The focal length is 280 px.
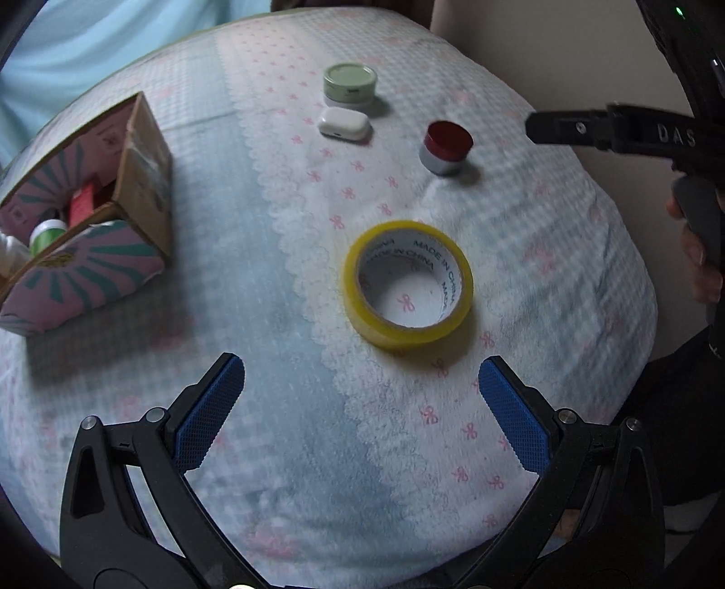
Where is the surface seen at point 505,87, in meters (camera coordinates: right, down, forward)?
(0.280, -0.373, 0.402)

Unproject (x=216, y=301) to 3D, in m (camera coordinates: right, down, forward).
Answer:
(-0.122, 0.021, 0.211)

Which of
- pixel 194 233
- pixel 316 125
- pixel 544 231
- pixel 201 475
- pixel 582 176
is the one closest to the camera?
pixel 201 475

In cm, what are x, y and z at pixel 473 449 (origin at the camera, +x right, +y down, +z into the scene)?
(8.8, 13.7, 18.0)

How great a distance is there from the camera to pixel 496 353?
0.695ft

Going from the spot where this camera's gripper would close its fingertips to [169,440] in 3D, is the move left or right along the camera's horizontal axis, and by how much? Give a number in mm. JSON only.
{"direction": "left", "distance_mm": 55}

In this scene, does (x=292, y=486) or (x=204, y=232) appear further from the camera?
(x=204, y=232)

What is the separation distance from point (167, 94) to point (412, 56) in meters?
0.43

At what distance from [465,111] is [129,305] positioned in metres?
0.48

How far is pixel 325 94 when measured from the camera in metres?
0.30

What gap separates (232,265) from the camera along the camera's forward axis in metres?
0.23

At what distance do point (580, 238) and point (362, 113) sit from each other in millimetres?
311

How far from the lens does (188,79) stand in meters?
0.32

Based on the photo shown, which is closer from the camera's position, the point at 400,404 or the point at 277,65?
the point at 400,404

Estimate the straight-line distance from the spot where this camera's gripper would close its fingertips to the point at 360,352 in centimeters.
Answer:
8.0

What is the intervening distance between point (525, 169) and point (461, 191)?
123mm

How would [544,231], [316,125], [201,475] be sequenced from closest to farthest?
[201,475]
[544,231]
[316,125]

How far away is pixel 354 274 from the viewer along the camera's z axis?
0.626 ft

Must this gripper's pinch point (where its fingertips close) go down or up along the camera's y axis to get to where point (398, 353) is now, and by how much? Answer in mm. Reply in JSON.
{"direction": "down", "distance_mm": 24}

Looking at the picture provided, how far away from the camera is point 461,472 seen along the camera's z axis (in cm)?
17.2

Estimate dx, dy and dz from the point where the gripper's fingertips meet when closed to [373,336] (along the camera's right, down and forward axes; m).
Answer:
(0.008, 0.006, 0.061)

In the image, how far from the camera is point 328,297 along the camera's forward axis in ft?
0.73

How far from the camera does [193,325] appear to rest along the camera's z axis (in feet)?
0.66

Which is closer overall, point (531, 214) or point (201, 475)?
point (201, 475)

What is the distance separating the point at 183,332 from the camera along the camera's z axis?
0.20 metres

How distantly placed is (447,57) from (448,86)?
0.497 ft

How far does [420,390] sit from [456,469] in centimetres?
7.6
